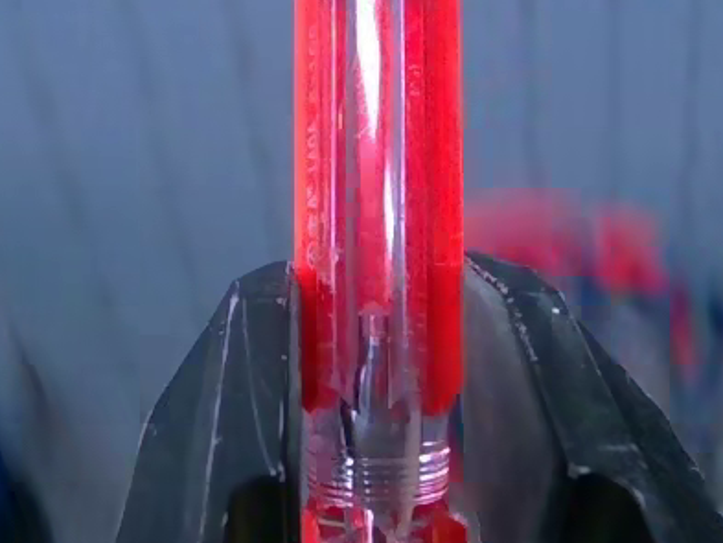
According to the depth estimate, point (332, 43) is 9.0 centimeters from the camera.
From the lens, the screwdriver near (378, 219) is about 8.9 centimeters away.
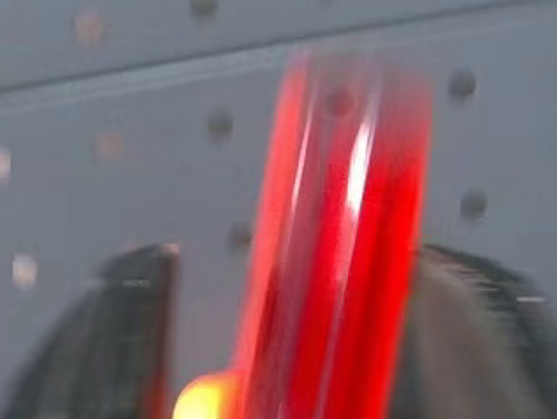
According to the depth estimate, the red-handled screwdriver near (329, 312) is 10.4 centimeters from the camera.
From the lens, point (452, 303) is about 9.1 centimeters away.
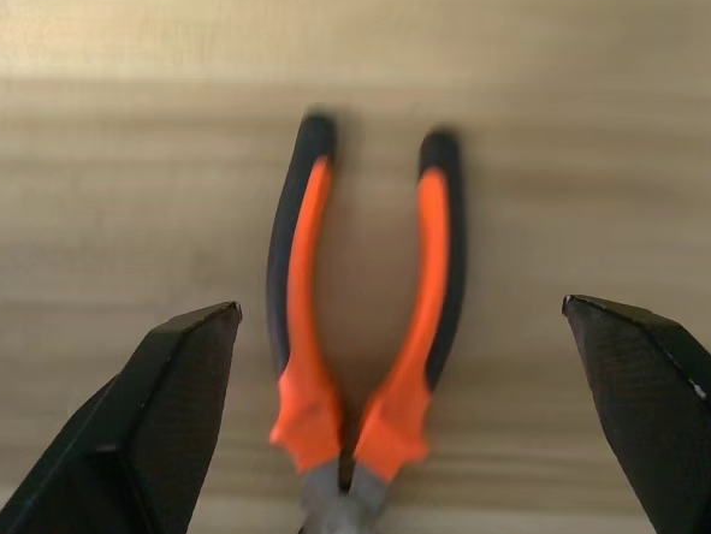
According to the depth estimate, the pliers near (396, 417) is 13.5 centimeters from the camera.
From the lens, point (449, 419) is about 15.0 centimeters away.
